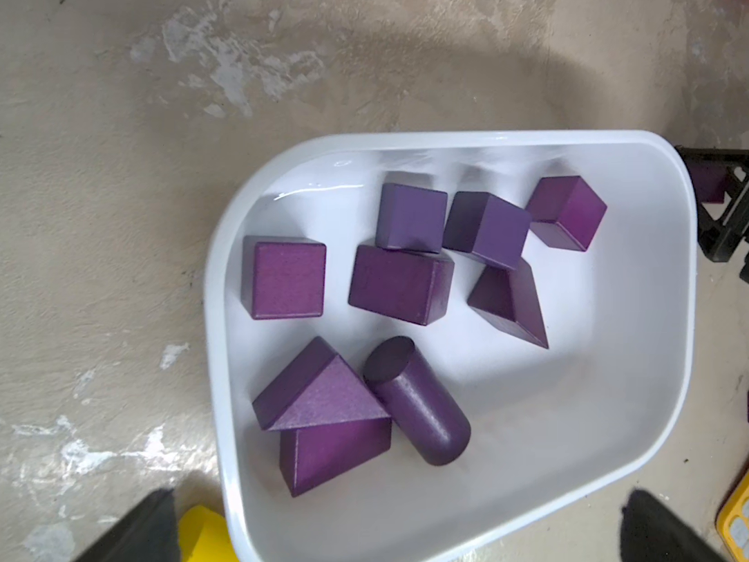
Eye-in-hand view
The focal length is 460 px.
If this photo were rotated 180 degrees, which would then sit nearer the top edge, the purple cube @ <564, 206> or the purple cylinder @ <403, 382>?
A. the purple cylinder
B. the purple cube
A
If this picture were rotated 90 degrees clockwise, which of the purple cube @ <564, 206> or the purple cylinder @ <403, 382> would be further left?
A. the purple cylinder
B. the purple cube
A
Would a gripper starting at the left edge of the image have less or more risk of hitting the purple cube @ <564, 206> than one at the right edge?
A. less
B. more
A
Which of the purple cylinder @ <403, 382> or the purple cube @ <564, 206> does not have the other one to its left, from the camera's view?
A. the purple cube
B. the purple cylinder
B
